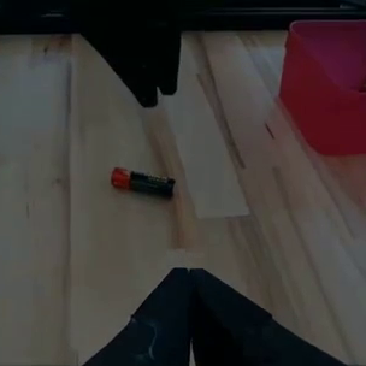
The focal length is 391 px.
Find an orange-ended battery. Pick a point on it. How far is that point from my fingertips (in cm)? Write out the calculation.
Where the fingertips would meet: pixel (188, 284), depth ≈ 10.9 cm
Orange-ended battery: pixel (143, 182), depth ≈ 29.7 cm
Ahead = object depth − fingertip depth = 29.7 − 10.9 = 18.8 cm
Right of the fingertips ≈ -1.6 cm
Down from the fingertips ≈ -4.6 cm
Total distance = √(ahead² + right² + down²) = √(18.8² + (-1.6)² + (-4.6)²) = 19.4 cm
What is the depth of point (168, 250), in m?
0.270
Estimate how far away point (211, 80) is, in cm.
41.9
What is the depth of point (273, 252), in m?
0.273
